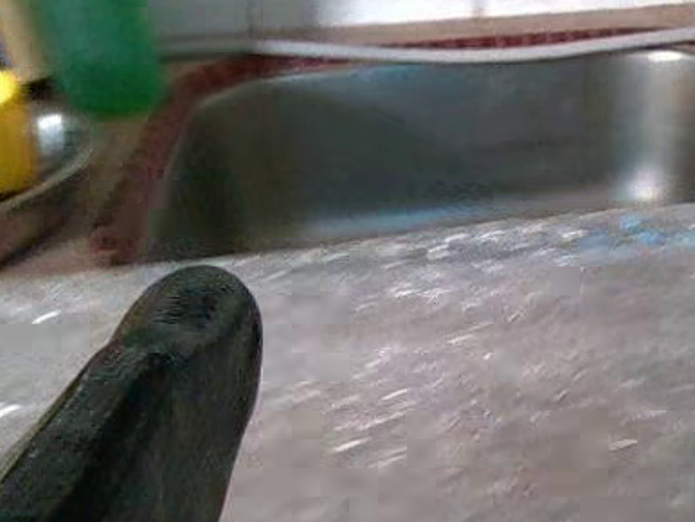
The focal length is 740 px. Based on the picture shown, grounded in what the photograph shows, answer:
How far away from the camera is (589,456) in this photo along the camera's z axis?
0.514 ft

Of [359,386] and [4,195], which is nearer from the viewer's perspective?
[359,386]

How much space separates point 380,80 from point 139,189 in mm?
240

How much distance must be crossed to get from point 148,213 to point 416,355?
204 millimetres

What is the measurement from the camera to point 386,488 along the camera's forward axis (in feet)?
0.517

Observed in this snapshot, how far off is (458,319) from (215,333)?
12.6cm

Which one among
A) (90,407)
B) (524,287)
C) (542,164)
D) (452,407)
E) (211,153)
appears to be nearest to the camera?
(90,407)

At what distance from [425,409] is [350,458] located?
0.89 inches

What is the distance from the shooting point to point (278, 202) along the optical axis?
1.881ft

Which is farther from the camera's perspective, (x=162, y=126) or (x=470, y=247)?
(x=162, y=126)

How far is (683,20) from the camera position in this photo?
0.574 metres

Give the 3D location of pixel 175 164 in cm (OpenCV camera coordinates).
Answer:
(-9.6, -5.4, 42.6)

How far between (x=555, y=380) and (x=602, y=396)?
0.012 m

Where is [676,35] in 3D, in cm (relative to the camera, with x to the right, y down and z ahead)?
(25.3, -17.5, 53.2)

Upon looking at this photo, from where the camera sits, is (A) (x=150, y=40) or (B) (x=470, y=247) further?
(A) (x=150, y=40)

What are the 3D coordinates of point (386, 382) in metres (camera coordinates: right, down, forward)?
(0.010, 0.031, 0.186)

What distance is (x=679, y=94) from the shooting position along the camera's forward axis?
0.542 m

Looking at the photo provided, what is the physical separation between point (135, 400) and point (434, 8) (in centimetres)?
59.8

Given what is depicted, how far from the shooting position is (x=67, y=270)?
0.294 meters

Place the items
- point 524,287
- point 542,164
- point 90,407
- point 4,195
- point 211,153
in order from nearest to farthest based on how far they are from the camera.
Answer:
point 90,407 < point 524,287 < point 4,195 < point 211,153 < point 542,164

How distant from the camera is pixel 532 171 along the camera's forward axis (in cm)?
59.4

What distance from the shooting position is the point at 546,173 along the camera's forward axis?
59.5 centimetres

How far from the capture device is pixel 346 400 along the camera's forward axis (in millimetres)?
182
